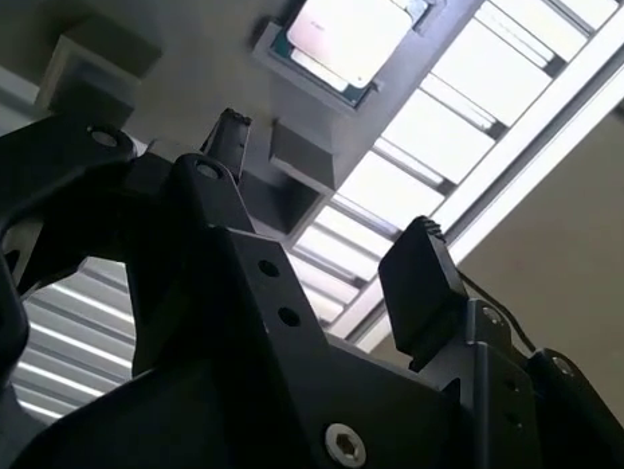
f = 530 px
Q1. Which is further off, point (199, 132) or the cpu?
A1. point (199, 132)

